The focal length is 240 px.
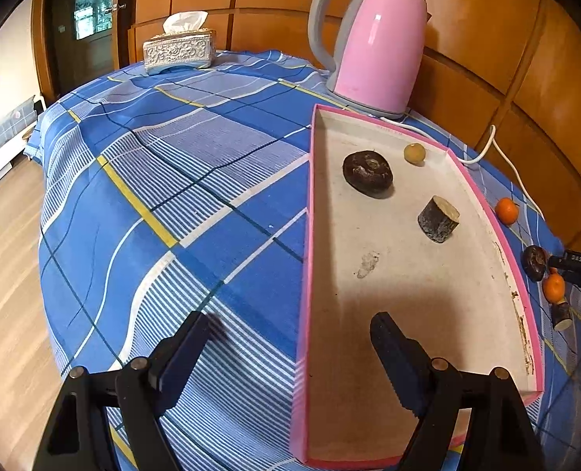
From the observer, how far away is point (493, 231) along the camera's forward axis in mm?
172

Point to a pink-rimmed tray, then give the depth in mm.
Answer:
[310,218], 127 mm

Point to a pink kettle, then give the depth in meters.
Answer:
(376,54), 0.260 meters

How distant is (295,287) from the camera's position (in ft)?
0.434

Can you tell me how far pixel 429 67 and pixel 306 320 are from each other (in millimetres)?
554

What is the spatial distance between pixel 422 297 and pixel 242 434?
5.43 inches

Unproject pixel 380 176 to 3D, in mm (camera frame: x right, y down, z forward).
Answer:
(72, -48, 180)

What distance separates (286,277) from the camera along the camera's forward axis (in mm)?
135

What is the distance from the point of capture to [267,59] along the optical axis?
0.514 meters

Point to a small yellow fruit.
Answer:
[414,154]

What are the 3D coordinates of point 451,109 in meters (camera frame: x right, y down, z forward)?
(0.347, -0.278, 0.382)

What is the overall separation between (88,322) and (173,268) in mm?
113

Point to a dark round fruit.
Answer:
(367, 173)

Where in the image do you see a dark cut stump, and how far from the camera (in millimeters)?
(439,218), 165 millimeters

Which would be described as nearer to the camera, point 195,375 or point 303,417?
point 303,417

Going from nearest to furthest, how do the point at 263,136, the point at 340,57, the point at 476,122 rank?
the point at 263,136 < the point at 340,57 < the point at 476,122

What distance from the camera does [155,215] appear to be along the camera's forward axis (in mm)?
148

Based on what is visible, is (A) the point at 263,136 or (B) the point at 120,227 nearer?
(B) the point at 120,227

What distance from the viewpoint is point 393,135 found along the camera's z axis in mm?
255

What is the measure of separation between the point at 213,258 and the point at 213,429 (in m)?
0.097

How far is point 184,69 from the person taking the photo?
0.431 m

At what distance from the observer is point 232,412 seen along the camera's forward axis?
9.2cm

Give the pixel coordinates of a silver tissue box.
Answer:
(179, 52)
